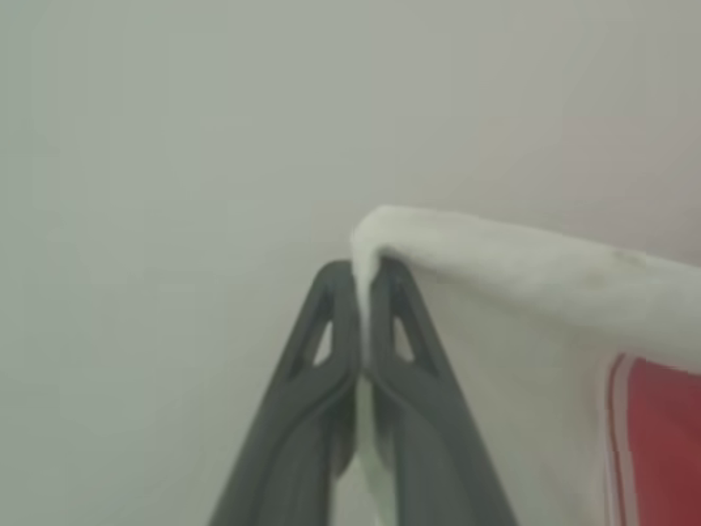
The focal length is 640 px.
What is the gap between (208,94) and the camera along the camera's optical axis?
0.311 metres

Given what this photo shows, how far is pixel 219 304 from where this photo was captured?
35.6cm

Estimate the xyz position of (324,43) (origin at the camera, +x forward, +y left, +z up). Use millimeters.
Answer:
(318, 13, 111)

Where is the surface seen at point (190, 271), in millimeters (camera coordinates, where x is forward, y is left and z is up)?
(344, 84, -4)

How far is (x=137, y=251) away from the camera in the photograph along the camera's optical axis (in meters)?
0.329

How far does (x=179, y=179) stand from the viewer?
0.321 meters

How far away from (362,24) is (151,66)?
105mm

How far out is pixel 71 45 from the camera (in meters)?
0.286

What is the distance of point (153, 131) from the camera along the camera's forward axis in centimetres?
30.8

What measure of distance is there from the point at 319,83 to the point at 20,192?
0.148m

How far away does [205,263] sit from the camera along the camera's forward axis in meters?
0.344

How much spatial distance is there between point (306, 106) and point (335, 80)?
0.066ft

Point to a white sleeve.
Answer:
(525, 317)

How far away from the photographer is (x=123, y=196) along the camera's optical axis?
1.028ft
